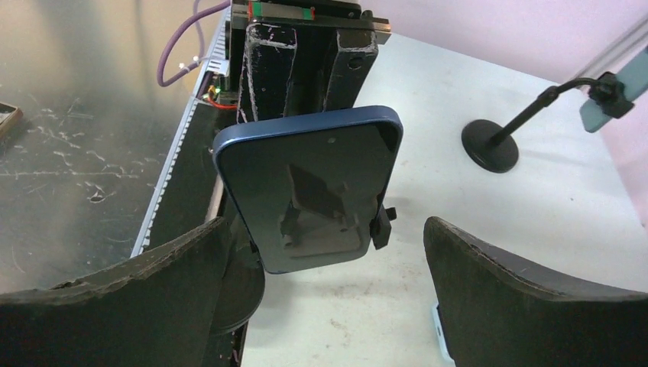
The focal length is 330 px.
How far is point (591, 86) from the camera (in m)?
0.460
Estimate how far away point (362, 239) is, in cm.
20.6
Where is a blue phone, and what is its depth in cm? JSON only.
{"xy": [304, 166], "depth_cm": 13.3}
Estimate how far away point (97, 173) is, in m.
0.401
